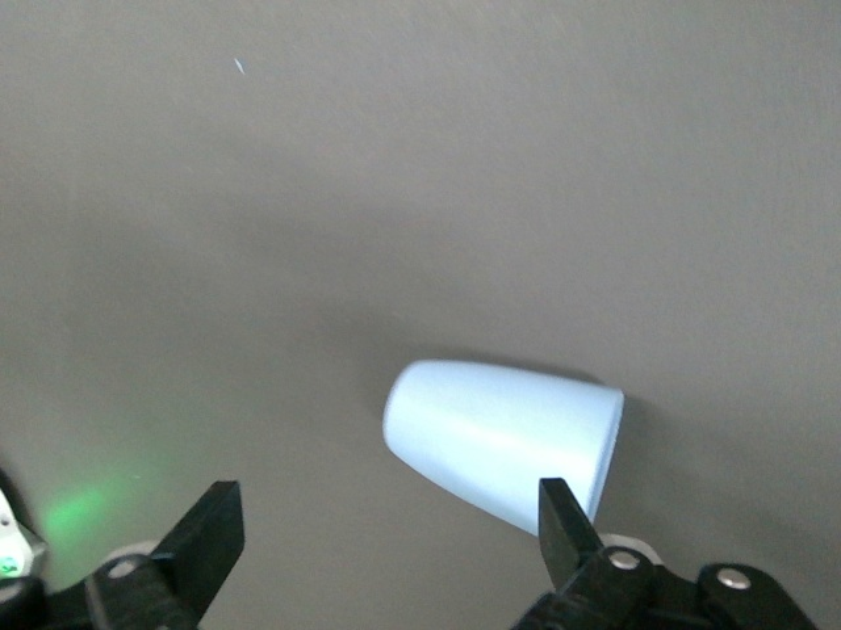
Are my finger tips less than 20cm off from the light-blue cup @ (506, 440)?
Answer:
yes
